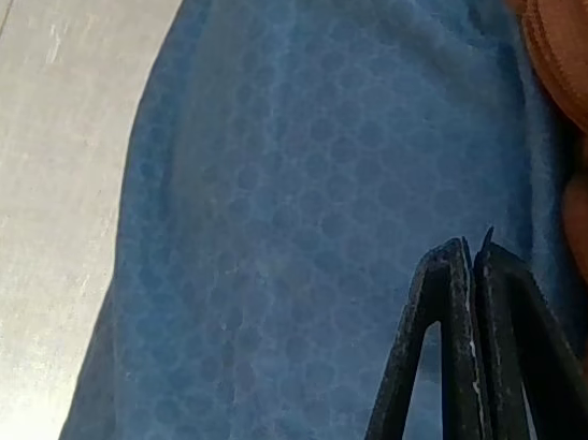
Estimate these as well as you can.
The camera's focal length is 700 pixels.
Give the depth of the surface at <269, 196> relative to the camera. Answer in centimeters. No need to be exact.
16
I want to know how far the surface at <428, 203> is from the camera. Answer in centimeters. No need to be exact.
15
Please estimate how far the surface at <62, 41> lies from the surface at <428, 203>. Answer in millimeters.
759
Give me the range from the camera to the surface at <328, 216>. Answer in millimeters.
151
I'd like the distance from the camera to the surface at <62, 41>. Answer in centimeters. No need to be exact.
83
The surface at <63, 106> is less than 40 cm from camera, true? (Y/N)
N
